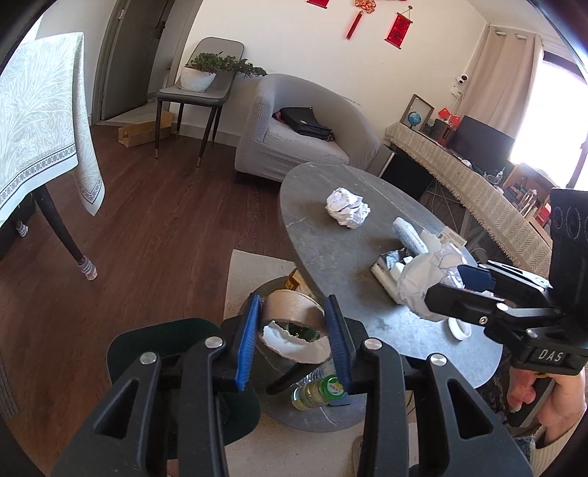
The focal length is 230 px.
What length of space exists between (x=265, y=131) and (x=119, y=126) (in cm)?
147.7

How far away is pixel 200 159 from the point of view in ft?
3.987

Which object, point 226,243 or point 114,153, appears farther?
point 114,153

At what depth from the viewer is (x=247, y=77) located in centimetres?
122.9

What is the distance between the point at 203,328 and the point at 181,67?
1.741m

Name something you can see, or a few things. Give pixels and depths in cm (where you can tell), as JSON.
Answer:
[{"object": "brown tape roll", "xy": [294, 330]}, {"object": "dark green bin", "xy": [174, 335], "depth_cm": 35.1}, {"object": "bottle", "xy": [319, 393], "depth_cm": 33.5}]

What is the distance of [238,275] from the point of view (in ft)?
2.649

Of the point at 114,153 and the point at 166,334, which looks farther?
the point at 114,153

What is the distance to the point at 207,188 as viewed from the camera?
43.70 inches

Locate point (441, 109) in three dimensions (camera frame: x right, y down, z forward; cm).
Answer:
(130.0, -116.1, 138.4)

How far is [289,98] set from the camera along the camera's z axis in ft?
4.149

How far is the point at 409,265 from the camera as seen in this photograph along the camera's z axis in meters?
0.134

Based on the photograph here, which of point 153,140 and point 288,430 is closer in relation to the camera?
point 288,430

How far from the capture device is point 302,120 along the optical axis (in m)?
1.225

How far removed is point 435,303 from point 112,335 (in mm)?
738

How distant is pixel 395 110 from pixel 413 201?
144.9cm

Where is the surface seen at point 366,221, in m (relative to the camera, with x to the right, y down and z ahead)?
(0.108, -0.032, 0.313)

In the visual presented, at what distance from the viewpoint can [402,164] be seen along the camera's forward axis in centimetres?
149.4
